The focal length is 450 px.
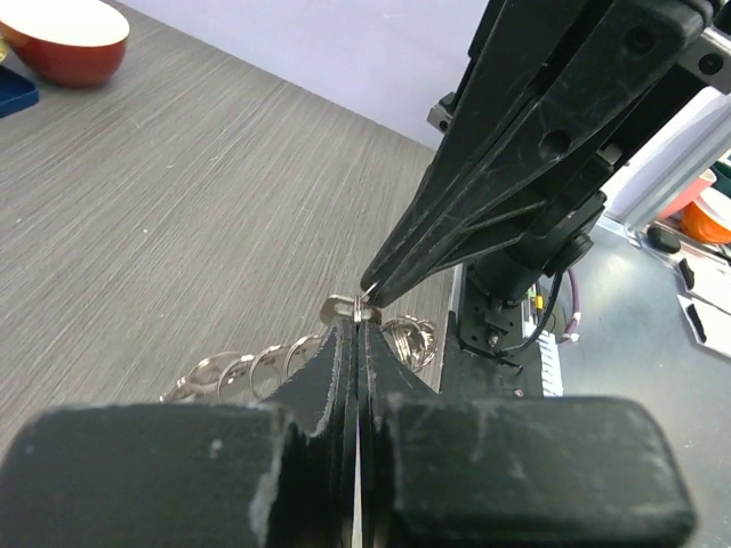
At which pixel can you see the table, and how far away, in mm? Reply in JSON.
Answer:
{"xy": [217, 251], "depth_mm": 401}

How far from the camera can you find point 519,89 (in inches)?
5.29

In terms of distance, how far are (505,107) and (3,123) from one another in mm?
473

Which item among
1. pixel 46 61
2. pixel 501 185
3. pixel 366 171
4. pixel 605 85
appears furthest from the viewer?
pixel 366 171

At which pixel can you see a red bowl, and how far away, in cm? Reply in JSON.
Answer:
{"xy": [63, 43], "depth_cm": 41.7}

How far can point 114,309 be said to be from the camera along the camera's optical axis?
0.331 m

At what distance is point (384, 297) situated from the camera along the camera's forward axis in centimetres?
16.4

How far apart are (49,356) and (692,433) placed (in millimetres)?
584

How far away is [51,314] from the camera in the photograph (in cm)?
31.2

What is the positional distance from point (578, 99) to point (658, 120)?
0.049 metres

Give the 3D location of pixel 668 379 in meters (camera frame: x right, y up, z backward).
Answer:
(0.345, -0.118, -0.506)

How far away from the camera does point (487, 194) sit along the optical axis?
0.146 m

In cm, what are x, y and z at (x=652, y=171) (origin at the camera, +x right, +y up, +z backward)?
(43.7, 16.0, -67.8)

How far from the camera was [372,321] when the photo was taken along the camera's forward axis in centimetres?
16.4

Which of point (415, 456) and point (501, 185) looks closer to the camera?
point (415, 456)

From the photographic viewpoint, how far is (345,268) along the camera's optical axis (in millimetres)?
444

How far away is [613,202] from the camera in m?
0.725

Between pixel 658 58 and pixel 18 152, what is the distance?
18.85 inches

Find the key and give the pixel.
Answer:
(345,309)

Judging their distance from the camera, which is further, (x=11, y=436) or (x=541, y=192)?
(x=11, y=436)
